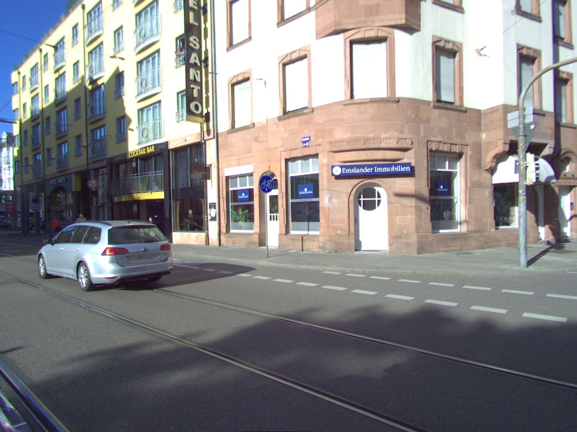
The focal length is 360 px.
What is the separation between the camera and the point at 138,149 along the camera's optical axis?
2080cm

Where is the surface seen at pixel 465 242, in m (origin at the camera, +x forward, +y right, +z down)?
(13.32, 6.43, 0.94)

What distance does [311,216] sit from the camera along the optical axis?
1543cm

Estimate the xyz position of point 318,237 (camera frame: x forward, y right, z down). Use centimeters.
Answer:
(1286, 108, 75)

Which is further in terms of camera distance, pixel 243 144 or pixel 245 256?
pixel 243 144

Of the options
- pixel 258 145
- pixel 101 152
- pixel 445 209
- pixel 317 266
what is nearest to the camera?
pixel 317 266

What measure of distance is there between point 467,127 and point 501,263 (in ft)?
17.5

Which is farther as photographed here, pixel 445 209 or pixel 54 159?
pixel 54 159

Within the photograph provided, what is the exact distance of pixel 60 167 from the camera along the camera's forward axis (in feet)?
94.0

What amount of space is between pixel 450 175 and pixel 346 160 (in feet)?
19.1

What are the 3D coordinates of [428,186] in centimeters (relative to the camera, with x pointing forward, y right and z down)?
(1264, 485, -100)

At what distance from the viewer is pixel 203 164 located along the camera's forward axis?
17.0m

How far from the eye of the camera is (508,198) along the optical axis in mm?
15151

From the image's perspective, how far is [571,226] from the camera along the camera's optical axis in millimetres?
17066

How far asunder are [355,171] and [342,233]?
2.13 m

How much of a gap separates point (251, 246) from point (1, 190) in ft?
276

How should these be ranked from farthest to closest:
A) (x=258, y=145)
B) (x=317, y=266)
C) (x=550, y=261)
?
1. (x=258, y=145)
2. (x=550, y=261)
3. (x=317, y=266)

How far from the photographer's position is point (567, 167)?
1688 cm

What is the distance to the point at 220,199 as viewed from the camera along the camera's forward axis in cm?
1636

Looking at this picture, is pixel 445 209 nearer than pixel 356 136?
No

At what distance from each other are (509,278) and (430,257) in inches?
116

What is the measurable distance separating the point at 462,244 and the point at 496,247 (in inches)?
76.6

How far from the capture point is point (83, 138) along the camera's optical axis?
26066 millimetres
